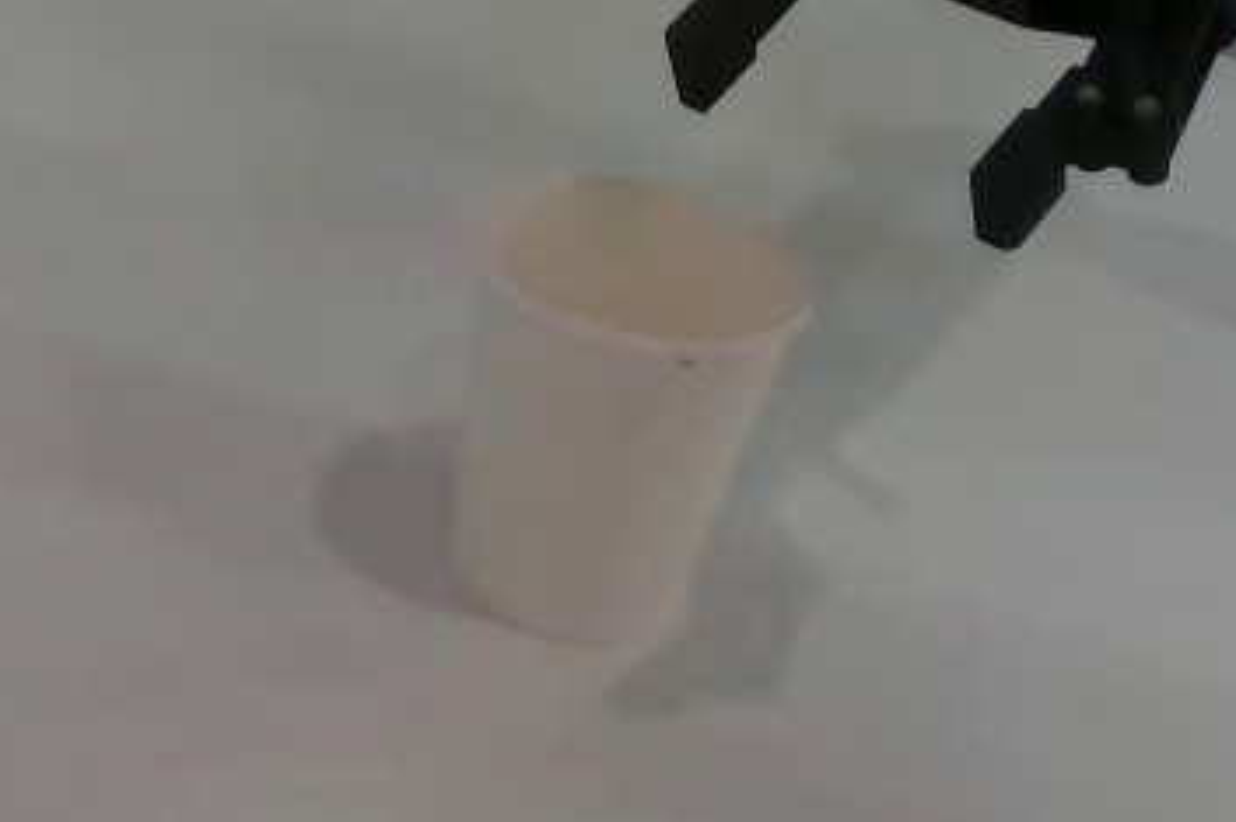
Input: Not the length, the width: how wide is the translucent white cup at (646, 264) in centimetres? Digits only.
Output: 5.9
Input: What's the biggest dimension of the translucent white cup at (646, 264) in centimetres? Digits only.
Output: 9.8
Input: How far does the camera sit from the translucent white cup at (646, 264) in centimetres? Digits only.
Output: 47.4
